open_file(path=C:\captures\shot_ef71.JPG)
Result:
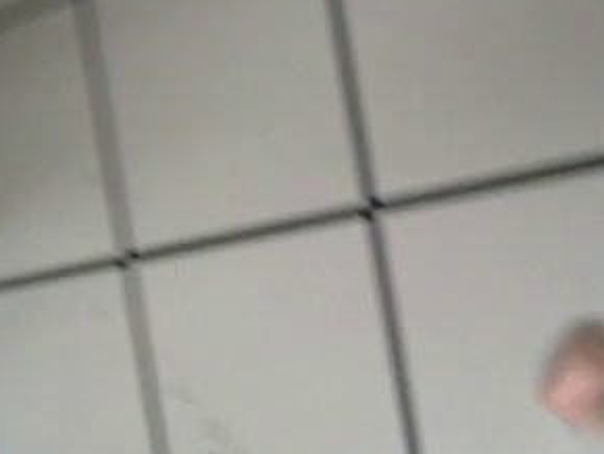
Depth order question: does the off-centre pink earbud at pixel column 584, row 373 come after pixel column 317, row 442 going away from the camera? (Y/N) N
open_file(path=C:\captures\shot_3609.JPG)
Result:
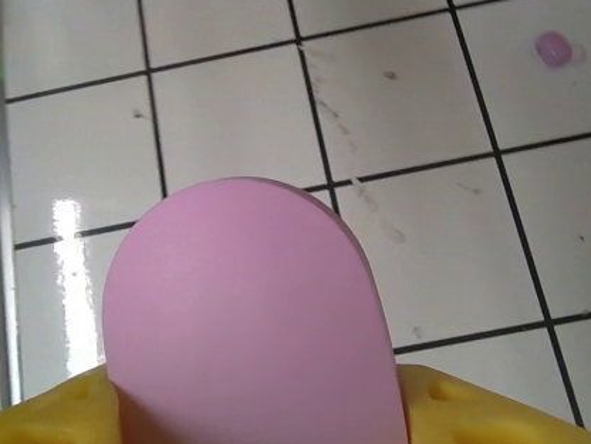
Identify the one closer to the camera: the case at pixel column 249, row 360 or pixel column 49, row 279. The case at pixel column 249, row 360
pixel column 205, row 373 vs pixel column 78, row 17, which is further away Pixel column 78, row 17
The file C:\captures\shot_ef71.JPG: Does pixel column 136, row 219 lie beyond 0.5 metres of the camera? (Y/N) N
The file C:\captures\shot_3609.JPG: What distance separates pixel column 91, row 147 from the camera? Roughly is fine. 0.35 metres
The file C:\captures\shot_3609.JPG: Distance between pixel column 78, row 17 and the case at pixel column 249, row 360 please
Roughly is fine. 0.36 metres
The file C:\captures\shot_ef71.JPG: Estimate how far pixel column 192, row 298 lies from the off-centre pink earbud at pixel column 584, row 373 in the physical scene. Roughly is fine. 0.13 metres
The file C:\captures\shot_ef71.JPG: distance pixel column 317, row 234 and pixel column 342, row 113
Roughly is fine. 0.04 metres
